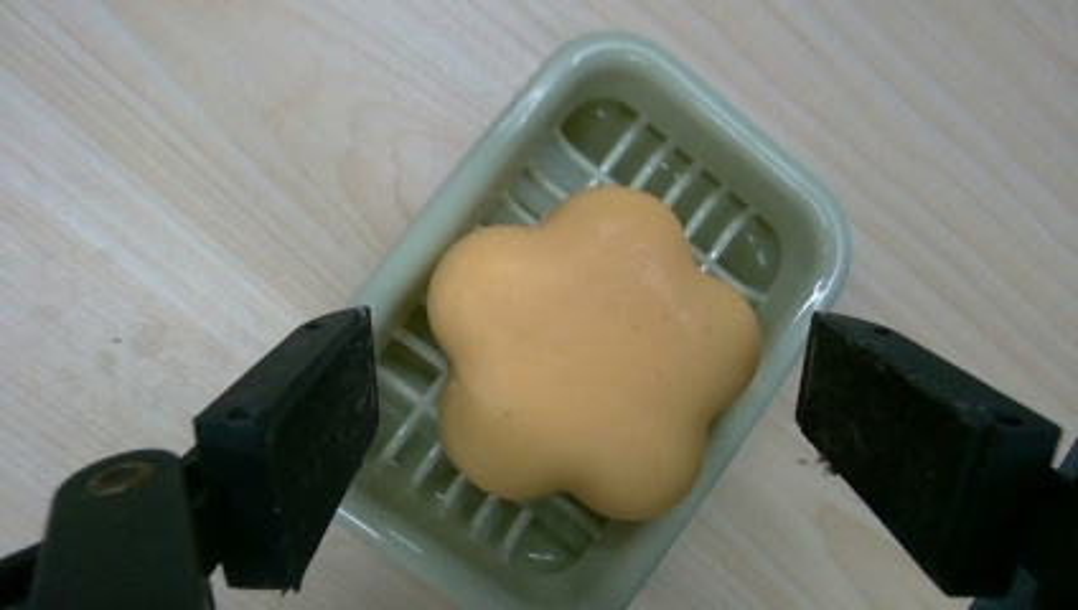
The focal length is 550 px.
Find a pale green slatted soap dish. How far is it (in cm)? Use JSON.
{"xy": [786, 212], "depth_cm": 13.1}
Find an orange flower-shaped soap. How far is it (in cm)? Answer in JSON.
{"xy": [593, 349], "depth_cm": 10.4}
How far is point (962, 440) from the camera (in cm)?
6.3
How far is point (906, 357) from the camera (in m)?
0.075
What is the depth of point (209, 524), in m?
0.062
